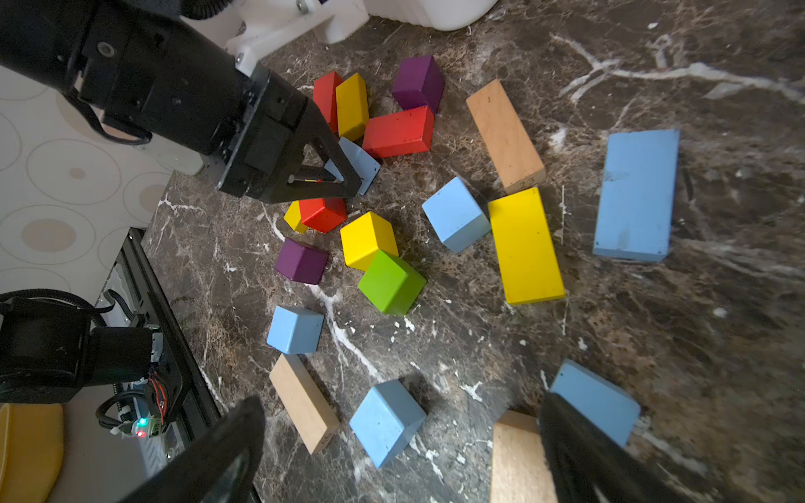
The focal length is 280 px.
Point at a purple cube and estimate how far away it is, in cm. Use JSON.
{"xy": [417, 89], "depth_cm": 21.3}
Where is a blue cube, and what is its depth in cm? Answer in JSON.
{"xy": [387, 420], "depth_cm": 16.6}
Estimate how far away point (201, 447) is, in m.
0.071
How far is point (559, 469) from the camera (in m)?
0.084
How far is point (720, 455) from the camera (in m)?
0.119
